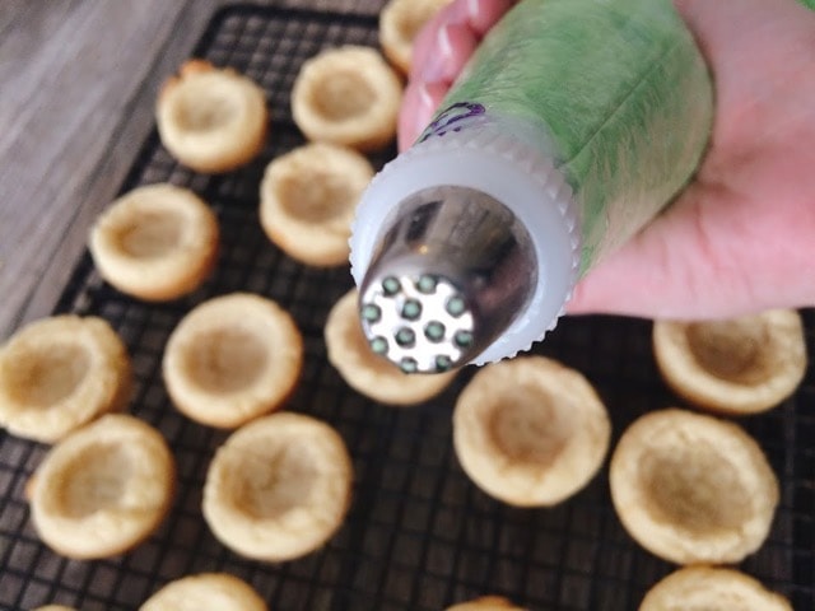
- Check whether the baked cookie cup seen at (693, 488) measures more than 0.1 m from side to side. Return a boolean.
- false
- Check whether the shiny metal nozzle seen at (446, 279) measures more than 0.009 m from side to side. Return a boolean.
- true
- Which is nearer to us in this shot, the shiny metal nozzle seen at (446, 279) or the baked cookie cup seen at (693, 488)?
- the shiny metal nozzle
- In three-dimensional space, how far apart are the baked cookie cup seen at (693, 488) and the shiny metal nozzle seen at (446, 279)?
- 15.9 cm
